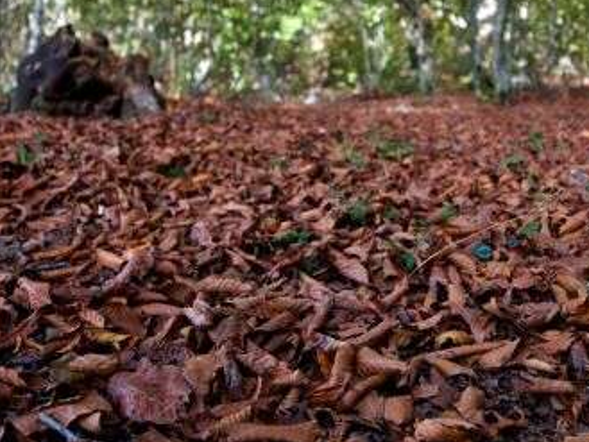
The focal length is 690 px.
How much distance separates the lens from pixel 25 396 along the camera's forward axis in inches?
92.3

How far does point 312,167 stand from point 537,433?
9.79 feet

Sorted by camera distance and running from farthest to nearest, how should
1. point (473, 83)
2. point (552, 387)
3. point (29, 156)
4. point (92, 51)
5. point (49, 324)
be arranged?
1. point (473, 83)
2. point (92, 51)
3. point (29, 156)
4. point (49, 324)
5. point (552, 387)

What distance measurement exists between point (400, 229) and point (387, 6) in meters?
17.1

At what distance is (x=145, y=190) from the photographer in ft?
14.2

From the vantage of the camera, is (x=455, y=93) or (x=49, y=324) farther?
(x=455, y=93)

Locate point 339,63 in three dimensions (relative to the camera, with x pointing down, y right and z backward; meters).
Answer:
(-6.93, 2.04, -29.49)

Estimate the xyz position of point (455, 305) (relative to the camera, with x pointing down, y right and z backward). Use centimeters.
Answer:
(32, 64, -270)

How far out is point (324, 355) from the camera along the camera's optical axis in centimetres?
247

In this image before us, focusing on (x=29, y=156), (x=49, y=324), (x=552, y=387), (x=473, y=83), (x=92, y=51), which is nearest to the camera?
(x=552, y=387)

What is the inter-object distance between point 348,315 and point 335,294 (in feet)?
0.58

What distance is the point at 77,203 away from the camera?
4.09m

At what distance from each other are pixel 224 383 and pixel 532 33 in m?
24.1

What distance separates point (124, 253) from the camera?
335 cm

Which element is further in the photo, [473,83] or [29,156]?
[473,83]

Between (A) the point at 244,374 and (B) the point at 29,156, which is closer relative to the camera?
(A) the point at 244,374

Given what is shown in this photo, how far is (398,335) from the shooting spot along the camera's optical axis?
8.43 ft

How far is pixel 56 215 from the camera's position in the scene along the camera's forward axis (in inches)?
154

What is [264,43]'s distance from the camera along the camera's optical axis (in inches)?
763

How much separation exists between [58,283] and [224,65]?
1806 cm

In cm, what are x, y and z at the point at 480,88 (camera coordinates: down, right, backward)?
(-238, 336, -1179)

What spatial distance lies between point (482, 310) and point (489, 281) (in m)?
0.22

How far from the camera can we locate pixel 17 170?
4682 mm
